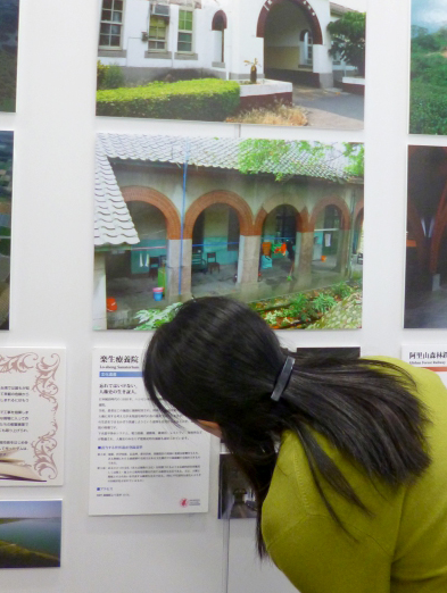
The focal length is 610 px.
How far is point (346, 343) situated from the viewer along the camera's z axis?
1448 mm

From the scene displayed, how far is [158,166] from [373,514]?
2.91 ft

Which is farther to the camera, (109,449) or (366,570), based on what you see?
(109,449)

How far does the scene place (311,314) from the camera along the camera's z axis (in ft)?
4.71

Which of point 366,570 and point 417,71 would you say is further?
point 417,71

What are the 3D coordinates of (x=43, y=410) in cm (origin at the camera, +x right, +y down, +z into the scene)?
(-40, 26, 140)

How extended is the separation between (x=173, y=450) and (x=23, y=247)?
57cm

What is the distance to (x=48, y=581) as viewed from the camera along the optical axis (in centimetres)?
143

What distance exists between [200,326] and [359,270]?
663mm

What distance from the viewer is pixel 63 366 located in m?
1.39

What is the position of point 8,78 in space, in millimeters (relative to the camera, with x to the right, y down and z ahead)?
(-469, -477, 1363)

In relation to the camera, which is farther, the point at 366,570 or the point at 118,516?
the point at 118,516

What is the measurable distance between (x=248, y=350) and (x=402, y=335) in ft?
2.32

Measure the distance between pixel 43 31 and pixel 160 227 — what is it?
1.63ft

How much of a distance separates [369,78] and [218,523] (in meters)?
1.11

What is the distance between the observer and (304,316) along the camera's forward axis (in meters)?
1.44

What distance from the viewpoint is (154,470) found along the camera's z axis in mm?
1422

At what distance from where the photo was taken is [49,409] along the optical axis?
4.59ft

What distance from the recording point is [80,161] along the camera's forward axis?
138 centimetres

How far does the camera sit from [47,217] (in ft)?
4.54

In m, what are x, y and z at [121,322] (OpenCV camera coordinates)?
(-0.23, 0.06, 1.40)
